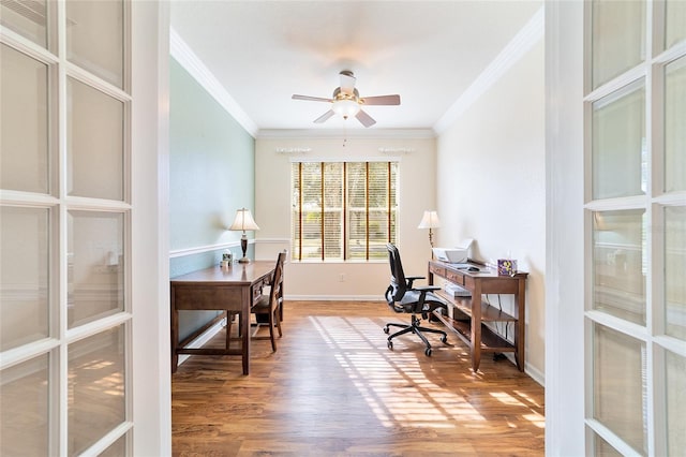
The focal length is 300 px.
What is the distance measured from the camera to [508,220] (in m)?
2.77

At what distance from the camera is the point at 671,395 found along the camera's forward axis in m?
0.69

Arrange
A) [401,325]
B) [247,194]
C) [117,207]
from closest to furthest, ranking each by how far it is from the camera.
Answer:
[117,207] < [401,325] < [247,194]

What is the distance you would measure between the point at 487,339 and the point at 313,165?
357cm

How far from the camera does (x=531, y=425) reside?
1877 mm

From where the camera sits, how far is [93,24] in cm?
76

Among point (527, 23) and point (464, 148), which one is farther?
point (464, 148)

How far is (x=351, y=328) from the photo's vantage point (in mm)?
3652

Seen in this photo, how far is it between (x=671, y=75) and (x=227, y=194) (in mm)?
3832

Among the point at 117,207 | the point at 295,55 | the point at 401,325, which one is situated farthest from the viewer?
the point at 401,325

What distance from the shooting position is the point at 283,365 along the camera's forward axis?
268 cm

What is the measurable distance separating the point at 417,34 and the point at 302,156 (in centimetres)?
290

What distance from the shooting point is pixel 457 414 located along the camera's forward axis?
1.99 m

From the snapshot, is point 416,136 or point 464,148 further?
point 416,136

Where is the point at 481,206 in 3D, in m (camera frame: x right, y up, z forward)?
(1.52, 0.24, 3.31)

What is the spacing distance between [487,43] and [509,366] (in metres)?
2.76

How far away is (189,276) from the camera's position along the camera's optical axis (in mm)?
2721

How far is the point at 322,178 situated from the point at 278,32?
2.83 metres

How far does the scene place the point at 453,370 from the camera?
2.59 meters

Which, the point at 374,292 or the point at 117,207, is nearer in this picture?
the point at 117,207

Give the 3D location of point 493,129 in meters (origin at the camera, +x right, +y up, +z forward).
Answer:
(1.51, 0.99, 3.05)

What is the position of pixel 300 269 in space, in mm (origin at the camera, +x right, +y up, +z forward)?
(-700, -682, 5020)

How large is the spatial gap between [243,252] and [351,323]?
1.61 m
